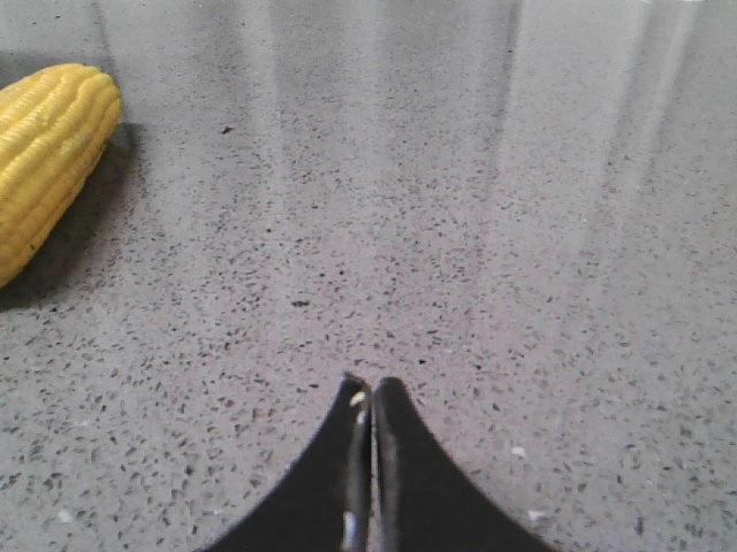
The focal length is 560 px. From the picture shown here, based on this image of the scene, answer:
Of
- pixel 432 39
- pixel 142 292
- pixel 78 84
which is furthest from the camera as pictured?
pixel 432 39

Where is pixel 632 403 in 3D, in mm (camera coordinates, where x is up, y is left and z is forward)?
(-42, -78, 171)

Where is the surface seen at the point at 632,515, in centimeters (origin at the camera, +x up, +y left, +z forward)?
(-6.3, -6.5, 14.3)

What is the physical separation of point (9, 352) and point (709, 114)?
388mm

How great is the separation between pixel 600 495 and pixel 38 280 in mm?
203

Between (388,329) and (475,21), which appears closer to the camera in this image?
(388,329)

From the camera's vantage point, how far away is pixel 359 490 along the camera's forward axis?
0.08m

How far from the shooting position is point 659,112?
1.166ft

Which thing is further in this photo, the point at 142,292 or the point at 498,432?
the point at 142,292

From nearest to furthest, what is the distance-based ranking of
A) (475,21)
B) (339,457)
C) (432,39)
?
(339,457)
(432,39)
(475,21)

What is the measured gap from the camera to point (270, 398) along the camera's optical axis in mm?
170

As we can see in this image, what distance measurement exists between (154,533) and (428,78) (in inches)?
13.32

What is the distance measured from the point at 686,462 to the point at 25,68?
0.46m

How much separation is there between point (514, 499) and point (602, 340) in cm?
7.1

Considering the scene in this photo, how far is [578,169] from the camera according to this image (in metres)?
0.29

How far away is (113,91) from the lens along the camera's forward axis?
0.966 feet

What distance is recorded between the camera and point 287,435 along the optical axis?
160 millimetres

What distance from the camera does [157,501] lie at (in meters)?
0.14

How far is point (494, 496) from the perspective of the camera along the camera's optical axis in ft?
0.48

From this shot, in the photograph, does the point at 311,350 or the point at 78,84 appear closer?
the point at 311,350

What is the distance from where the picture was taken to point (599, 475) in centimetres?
15.2

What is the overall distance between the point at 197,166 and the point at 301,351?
14.4cm

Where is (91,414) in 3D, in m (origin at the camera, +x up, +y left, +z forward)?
(-0.044, 0.082, 0.165)
